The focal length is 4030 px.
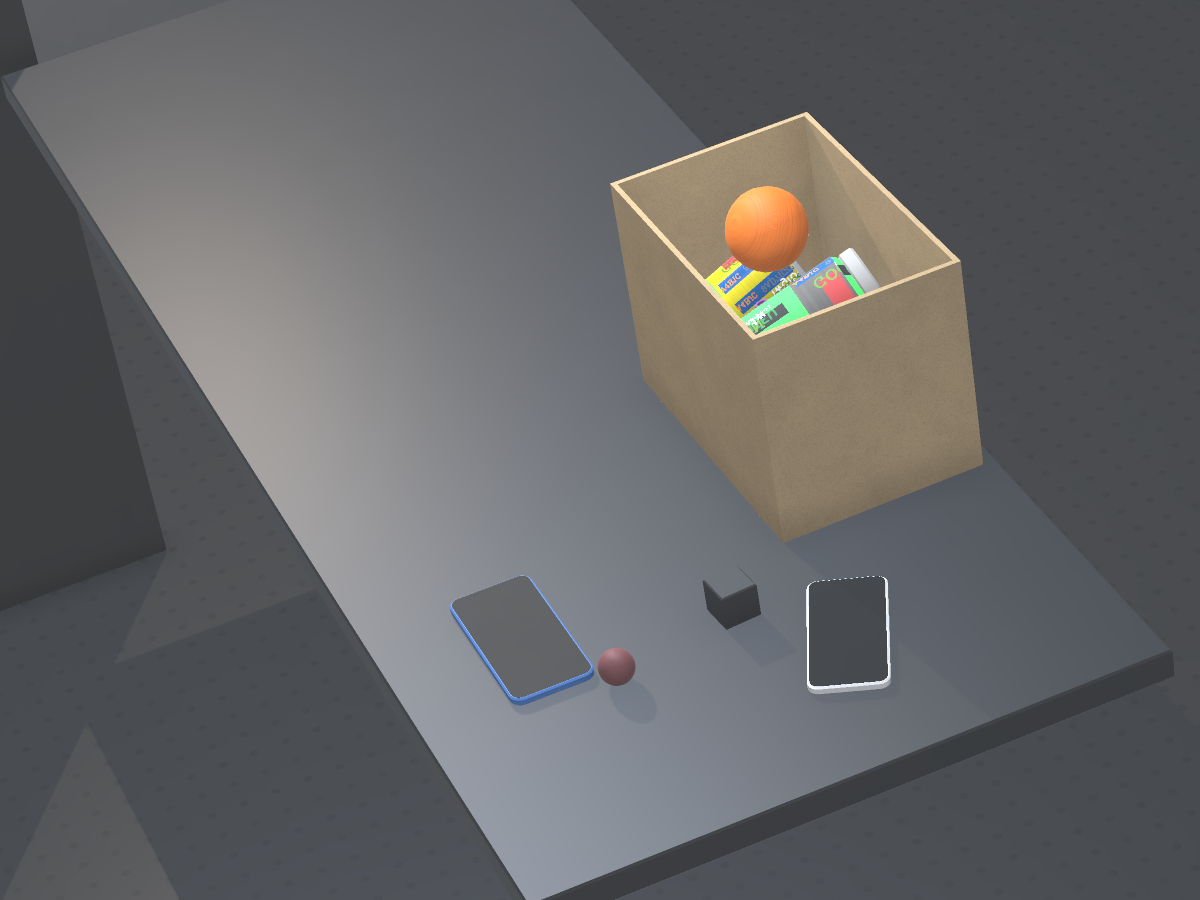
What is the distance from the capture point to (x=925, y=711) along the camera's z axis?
333.6cm

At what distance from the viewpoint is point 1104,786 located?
428.4 centimetres

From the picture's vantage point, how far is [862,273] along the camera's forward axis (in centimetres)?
350.4

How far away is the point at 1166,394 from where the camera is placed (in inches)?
190.09

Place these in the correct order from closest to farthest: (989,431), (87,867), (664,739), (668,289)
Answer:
1. (664,739)
2. (668,289)
3. (87,867)
4. (989,431)

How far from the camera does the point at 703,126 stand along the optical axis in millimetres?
5470

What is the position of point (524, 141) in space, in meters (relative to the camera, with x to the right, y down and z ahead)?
(-0.078, -0.318, 4.150)

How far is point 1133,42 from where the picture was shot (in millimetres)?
5483

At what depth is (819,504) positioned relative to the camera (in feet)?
11.615

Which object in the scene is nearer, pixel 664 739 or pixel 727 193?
pixel 664 739

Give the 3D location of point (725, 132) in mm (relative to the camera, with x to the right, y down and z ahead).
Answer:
(170, -430, 5449)

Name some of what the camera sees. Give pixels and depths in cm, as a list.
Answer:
- ball (616, 666): 339.9 cm
- phone (848, 635): 341.7 cm

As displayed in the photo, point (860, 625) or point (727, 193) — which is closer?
point (860, 625)

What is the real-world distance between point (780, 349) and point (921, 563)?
23.1 cm

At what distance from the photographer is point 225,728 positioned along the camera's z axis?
4577mm

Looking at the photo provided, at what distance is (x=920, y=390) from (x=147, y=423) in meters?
1.786

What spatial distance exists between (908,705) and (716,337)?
1.264 feet

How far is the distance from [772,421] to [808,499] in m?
0.098
